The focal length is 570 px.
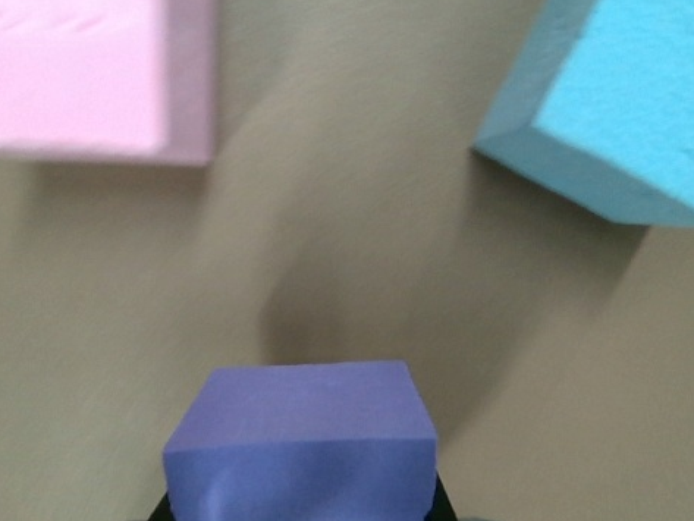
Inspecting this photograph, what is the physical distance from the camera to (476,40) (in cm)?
19.2

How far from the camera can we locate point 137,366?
20.1 cm

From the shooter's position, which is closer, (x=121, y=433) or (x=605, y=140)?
(x=605, y=140)

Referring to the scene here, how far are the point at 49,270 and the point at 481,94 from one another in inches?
6.33

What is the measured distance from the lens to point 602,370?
8.12 inches

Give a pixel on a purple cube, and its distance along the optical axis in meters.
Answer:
(298,507), 0.125 meters

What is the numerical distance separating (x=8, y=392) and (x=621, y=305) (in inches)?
8.78

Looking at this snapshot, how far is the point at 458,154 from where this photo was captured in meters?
0.195

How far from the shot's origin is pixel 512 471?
210 millimetres

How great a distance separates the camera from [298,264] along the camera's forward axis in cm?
19.9

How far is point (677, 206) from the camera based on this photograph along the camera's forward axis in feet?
0.474

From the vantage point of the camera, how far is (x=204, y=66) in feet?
0.587

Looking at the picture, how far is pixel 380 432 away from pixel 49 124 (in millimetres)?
106

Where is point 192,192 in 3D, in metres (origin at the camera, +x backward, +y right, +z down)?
(-0.195, -0.053, -0.023)

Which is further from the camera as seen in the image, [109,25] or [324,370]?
[324,370]

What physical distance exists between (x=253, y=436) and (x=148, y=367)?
8.9 centimetres

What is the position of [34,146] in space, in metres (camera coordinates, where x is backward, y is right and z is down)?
(-0.136, -0.075, -0.027)

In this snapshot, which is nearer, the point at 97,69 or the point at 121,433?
the point at 97,69
